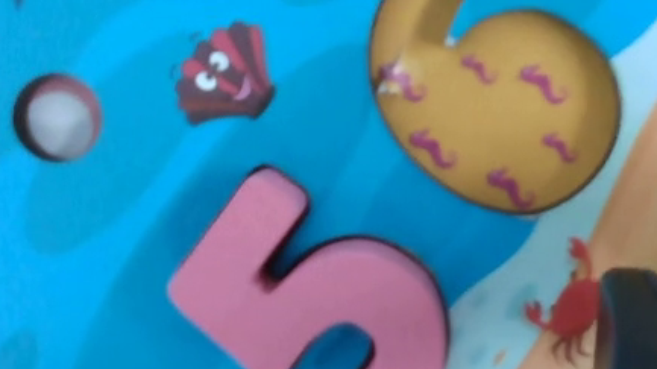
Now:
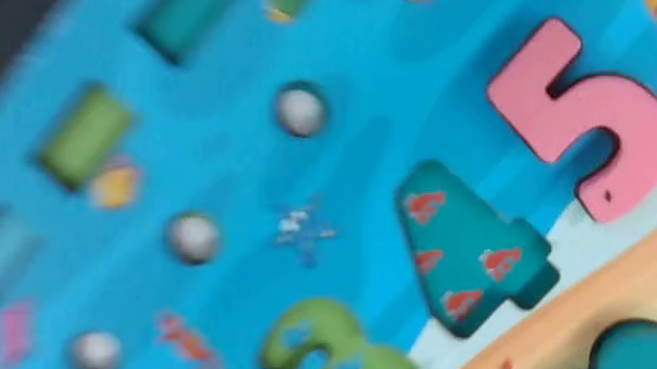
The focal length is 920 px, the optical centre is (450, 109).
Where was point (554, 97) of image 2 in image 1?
[272, 285]
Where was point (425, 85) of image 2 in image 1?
[90, 283]
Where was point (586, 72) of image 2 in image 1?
[318, 239]
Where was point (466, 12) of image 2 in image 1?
[138, 171]
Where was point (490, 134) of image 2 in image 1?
[194, 344]
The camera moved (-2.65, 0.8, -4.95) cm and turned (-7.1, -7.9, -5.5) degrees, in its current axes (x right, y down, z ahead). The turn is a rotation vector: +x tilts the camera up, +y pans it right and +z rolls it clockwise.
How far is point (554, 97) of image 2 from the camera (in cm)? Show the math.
In image 1: (272, 285)
Lens distortion: small
Without the rotation = (272, 285) rotated by (7.1, 7.9, 5.5) degrees = (393, 156)
Shift in x = 393 - 554 = -161 px
Pixels from centre = 393 - 450 = -57 px
Depth = (focal length × move right - pixels from centre × move ahead) / shift = (920 × (-2.65) - (-57) × (-4.95)) / (-161) = (-2438 - 282.15) / (-161) = -2720.15 / (-161) = 16.9 cm
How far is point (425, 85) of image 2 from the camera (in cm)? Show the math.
In image 1: (90, 283)
Lens distortion: small
Without the rotation = (90, 283) rotated by (7.1, 7.9, 5.5) degrees = (225, 135)
Shift in x = 225 - 425 = -200 px
Pixels from centre = 225 - 450 = -225 px
Depth = (focal length × move right - pixels from centre × move ahead) / shift = (920 × (-2.65) - (-225) × (-4.95)) / (-200) = (-2438 - 1113.75) / (-200) = -3551.75 / (-200) = 17.8 cm
